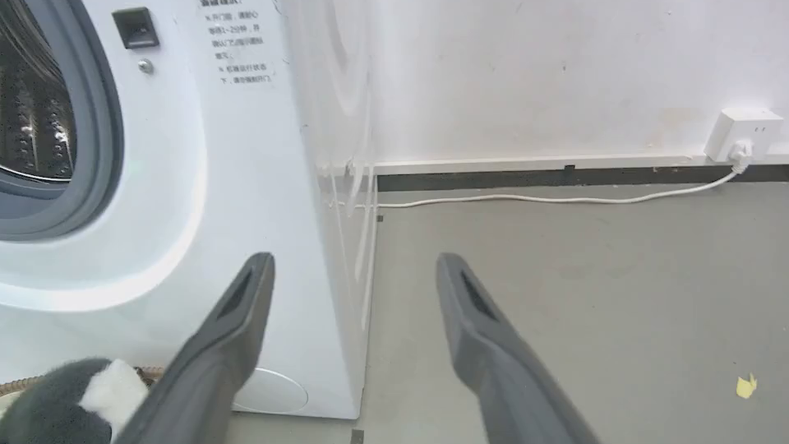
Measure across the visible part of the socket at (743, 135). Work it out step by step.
Actual span ≈ 11.4 cm
Edge pixels: (710, 135), (777, 135)
Span in the image = 777 - 710 = 67 px
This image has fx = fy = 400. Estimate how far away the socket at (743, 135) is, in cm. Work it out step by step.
Distance from the camera = focal length · actual span / span in the image = 400 · 11.4 / 67 = 68.1 cm
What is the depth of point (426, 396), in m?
0.548
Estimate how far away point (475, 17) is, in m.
0.657
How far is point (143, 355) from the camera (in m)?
0.452
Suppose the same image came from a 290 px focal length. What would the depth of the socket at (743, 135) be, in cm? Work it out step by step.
Distance from the camera = focal length · actual span / span in the image = 290 · 11.4 / 67 = 49.3 cm
